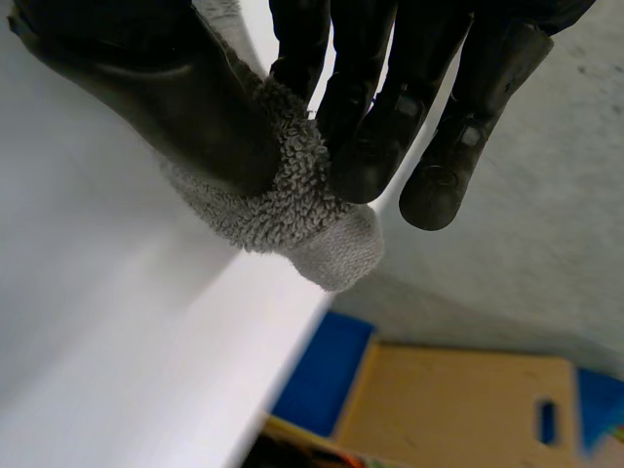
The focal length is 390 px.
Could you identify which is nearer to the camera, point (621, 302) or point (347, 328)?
point (621, 302)

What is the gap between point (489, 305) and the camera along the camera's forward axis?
791 millimetres

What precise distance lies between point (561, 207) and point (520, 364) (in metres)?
0.47

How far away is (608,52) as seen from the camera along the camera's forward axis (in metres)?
0.48

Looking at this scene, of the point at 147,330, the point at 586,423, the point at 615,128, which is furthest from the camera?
the point at 586,423

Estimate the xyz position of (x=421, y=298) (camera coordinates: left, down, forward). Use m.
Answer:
(-0.257, 0.155, 0.872)

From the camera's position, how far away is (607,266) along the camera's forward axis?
2.054ft

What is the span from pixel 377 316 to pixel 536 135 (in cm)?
57.7

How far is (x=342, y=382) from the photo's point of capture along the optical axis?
1073 millimetres

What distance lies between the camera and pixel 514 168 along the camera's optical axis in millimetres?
610

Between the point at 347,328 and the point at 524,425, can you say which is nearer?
the point at 524,425

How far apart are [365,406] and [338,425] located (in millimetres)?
88

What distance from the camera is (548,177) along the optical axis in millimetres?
596

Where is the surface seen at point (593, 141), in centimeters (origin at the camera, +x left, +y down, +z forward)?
(-40.6, -12.7, 54.2)

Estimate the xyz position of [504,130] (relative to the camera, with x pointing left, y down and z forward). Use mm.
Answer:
(-301, -155, 587)

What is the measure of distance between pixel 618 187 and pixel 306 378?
0.86 m

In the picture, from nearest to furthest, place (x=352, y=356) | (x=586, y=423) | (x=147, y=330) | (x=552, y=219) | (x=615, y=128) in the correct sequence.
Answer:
(x=147, y=330) → (x=615, y=128) → (x=552, y=219) → (x=586, y=423) → (x=352, y=356)

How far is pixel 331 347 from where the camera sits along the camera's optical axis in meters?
1.13

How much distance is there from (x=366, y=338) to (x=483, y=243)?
525 millimetres

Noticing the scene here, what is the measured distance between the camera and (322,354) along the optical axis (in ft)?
3.69

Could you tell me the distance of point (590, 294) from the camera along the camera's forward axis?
66.8 centimetres

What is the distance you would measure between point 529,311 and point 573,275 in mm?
122

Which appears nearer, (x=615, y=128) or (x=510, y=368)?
(x=615, y=128)
